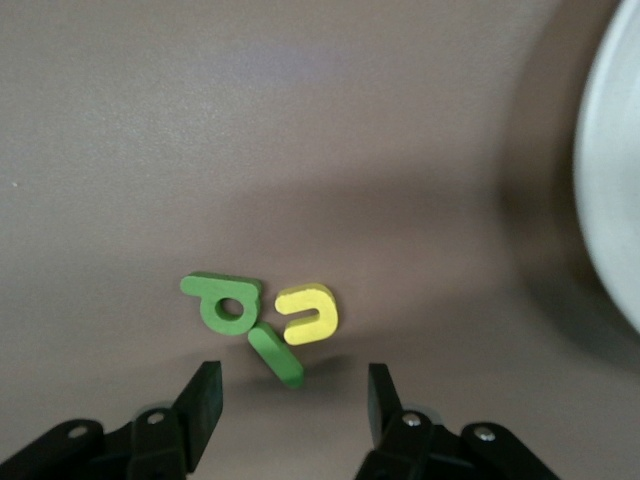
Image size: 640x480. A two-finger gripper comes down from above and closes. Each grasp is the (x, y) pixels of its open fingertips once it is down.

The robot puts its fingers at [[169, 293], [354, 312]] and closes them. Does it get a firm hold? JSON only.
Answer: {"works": true}

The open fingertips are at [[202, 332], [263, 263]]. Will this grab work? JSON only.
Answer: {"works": true}

